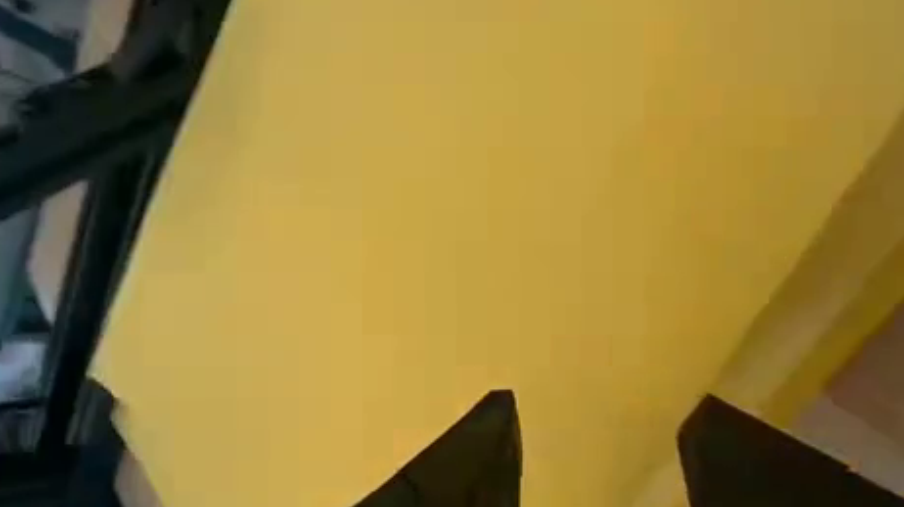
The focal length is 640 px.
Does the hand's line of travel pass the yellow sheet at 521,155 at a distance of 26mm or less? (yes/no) No
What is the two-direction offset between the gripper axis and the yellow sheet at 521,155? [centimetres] Left 1.7cm, then up 3.8cm
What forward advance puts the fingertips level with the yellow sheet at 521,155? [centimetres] 5.6cm
